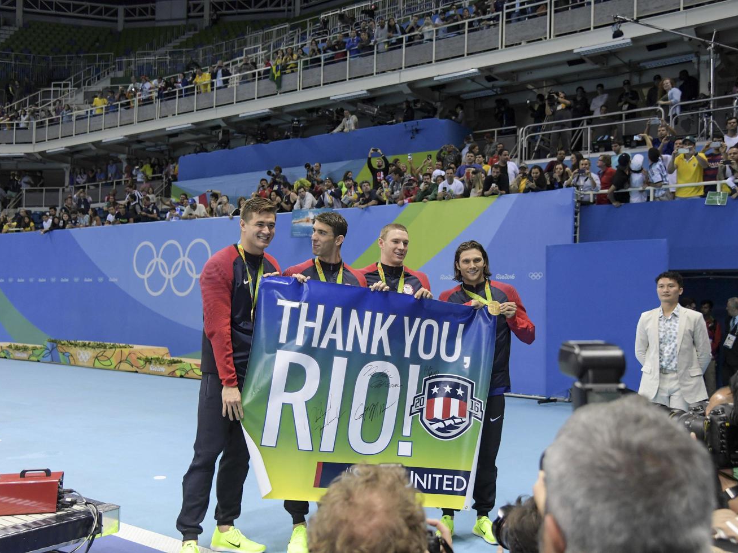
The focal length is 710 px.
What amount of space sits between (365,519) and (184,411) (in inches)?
324

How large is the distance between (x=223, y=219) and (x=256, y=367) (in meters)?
10.9

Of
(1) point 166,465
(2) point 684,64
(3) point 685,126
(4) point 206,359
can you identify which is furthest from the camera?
(2) point 684,64

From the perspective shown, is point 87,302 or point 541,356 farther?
point 87,302

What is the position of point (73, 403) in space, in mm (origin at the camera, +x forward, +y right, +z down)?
(9716, -4040, 1739)

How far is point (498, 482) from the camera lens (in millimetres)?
5574

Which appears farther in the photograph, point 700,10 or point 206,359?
point 700,10

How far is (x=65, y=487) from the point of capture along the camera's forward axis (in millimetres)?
5351

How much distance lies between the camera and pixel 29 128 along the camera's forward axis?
2665 centimetres

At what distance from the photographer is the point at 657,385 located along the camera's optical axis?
6015mm

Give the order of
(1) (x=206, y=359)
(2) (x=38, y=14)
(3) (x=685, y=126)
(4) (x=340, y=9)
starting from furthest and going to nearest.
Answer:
1. (2) (x=38, y=14)
2. (4) (x=340, y=9)
3. (3) (x=685, y=126)
4. (1) (x=206, y=359)

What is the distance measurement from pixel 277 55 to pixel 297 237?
9.77 meters

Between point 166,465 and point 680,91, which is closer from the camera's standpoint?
point 166,465

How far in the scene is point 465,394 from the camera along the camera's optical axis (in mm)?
4186

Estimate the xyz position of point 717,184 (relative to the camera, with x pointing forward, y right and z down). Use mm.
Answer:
(9222, 4586, -1215)

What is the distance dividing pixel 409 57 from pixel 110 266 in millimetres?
8902

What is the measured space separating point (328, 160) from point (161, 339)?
6012mm

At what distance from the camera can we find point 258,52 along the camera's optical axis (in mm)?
23454

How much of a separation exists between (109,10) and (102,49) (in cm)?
242

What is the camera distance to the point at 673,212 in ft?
31.0

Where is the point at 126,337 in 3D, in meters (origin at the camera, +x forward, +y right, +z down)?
(16.56, -5.64, 1.43)

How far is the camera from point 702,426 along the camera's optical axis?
79.1 inches

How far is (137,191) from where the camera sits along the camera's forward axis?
2105 centimetres
